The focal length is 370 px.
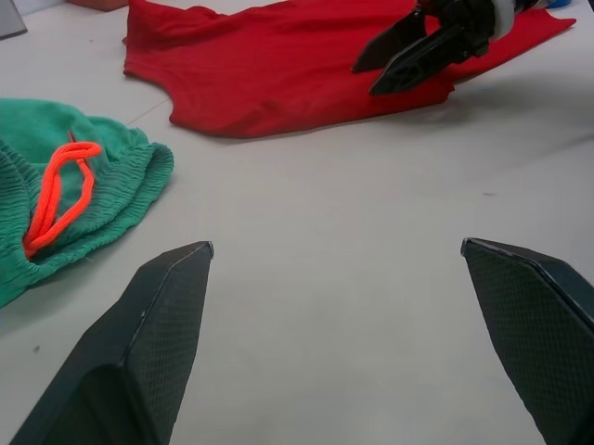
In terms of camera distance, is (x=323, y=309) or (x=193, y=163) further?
(x=193, y=163)

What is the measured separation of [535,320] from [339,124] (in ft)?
0.793

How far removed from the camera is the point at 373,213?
0.222 m

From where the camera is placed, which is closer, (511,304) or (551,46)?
(511,304)

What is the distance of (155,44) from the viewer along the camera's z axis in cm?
41.5

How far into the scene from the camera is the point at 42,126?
0.252 m

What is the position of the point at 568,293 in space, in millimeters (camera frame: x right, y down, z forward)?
(48, 13, 63)

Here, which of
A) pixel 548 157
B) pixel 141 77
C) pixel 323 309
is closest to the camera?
pixel 323 309

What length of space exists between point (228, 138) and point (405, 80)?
143mm

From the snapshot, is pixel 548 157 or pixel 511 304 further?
pixel 548 157

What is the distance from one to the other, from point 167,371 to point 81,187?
0.621ft

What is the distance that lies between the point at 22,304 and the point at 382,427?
0.189 meters

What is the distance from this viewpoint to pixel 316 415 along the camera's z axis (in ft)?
0.472

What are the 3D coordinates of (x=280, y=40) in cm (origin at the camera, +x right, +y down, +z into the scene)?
(-1.5, -20.8, 41.8)

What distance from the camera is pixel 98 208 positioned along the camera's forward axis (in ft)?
0.715

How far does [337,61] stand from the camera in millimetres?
356

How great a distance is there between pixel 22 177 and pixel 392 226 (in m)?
0.207

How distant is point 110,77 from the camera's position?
39.1 centimetres

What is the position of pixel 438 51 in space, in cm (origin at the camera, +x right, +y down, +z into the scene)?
(10.3, -12.1, 25.8)

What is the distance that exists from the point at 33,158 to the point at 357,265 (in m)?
0.228

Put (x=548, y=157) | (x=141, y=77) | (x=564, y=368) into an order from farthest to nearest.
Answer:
1. (x=141, y=77)
2. (x=548, y=157)
3. (x=564, y=368)

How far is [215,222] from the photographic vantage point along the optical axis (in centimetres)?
22.6

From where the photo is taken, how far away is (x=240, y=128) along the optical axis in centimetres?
28.3
